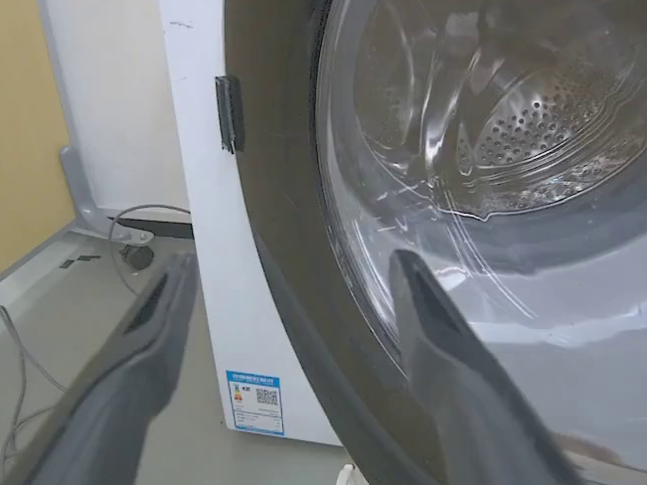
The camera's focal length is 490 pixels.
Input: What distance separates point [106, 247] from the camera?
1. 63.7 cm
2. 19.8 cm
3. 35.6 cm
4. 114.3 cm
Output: 4. 114.3 cm
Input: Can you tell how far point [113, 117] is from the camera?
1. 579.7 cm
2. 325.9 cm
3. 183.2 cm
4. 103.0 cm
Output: 4. 103.0 cm
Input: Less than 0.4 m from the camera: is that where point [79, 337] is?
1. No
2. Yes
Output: 1. No
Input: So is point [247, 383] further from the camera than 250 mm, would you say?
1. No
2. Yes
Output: 2. Yes
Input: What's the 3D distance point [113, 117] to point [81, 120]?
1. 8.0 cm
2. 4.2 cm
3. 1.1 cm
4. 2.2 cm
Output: 1. 8.0 cm
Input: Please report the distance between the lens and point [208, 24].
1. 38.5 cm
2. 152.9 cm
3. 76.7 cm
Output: 1. 38.5 cm
